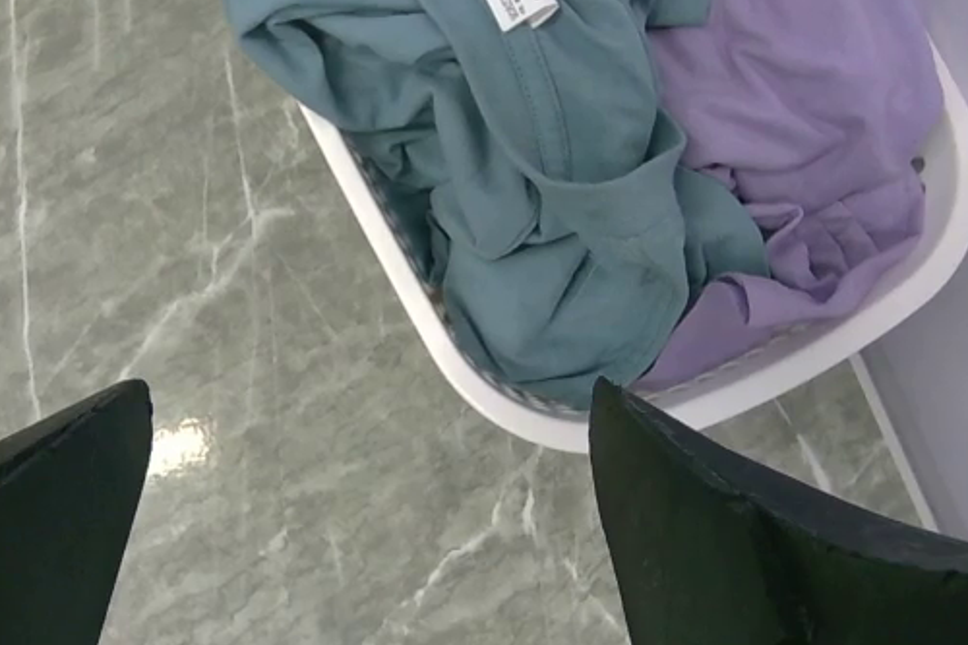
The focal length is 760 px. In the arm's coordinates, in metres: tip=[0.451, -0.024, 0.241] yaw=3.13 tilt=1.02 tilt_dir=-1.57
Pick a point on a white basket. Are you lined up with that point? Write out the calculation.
White basket: at (796, 357)
Going straight down, the gripper lands at: (393, 413)
Error right in the picture ≈ 0.157 m
Error up in the picture ≈ 0.022 m
Picture right, in the arm's axes = (cos(yaw), sin(yaw)) = (cos(3.13), sin(3.13)) = (-1.000, 0.012)
Picture up, in the arm's axes = (-sin(yaw), cos(yaw)) = (-0.012, -1.000)
Move = error right × picture right + error up × picture up = 0.157 × (-1.000, 0.012) + 0.022 × (-0.012, -1.000) = (-0.157, -0.020) m
Target = tip + move = (0.451, -0.024) + (-0.157, -0.020) = (0.294, -0.044) m
Length of the move = √((-0.157)² + (-0.020)²) = 0.158 m
Lined up (within 0.02 m)? 0.158 ≥ 0.02, so no
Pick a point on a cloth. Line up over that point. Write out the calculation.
Cloth: at (577, 243)
Going straight down, the gripper lands at: (393, 413)
Error right in the picture ≈ 0.071 m
Error up in the picture ≈ 0.063 m
Picture right, in the arm's axes = (cos(yaw), sin(yaw)) = (cos(3.13), sin(3.13)) = (-1.000, 0.012)
Picture up, in the arm's axes = (-sin(yaw), cos(yaw)) = (-0.012, -1.000)
Move = error right × picture right + error up × picture up = 0.071 × (-1.000, 0.012) + 0.063 × (-0.012, -1.000) = (-0.072, -0.062) m
Target = tip + move = (0.451, -0.024) + (-0.072, -0.062) = (0.379, -0.086) m
Length of the move = √((-0.072)² + (-0.062)²) = 0.095 m
Lined up before the move (within 0.02 m)? 0.095 ≥ 0.02, so no
